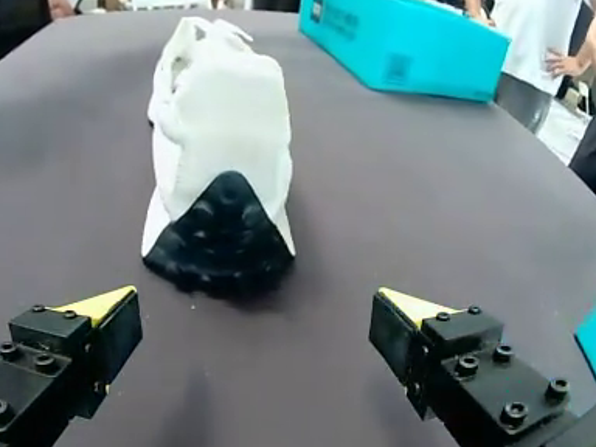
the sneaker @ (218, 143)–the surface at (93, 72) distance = 14.9 inches
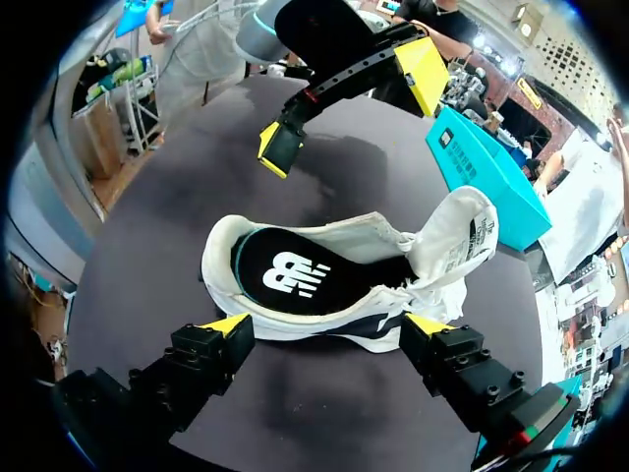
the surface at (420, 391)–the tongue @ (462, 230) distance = 7.9 inches
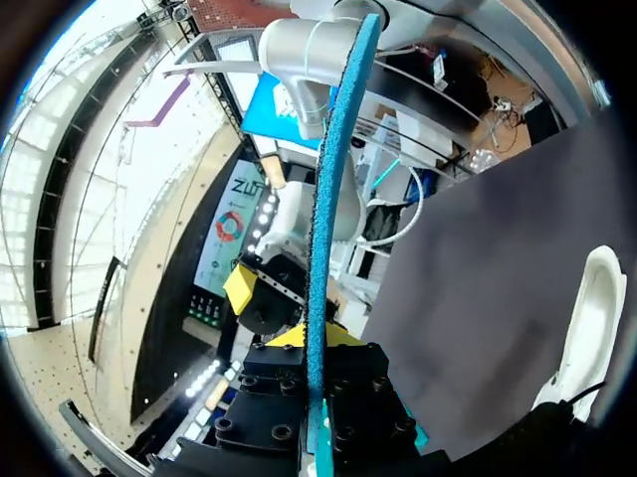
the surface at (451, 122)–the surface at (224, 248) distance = 239.6 inches
